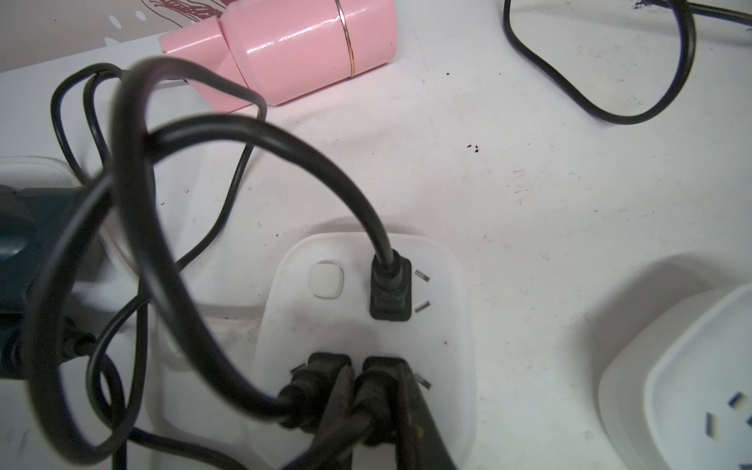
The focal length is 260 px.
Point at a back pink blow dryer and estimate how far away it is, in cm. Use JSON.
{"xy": [286, 47], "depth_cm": 18.0}
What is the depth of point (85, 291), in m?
0.173
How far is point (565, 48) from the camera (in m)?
0.215
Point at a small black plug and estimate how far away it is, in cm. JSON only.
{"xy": [398, 312], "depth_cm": 11.5}
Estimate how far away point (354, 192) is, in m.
0.075
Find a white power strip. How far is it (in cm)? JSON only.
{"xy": [309, 324], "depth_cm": 12.1}
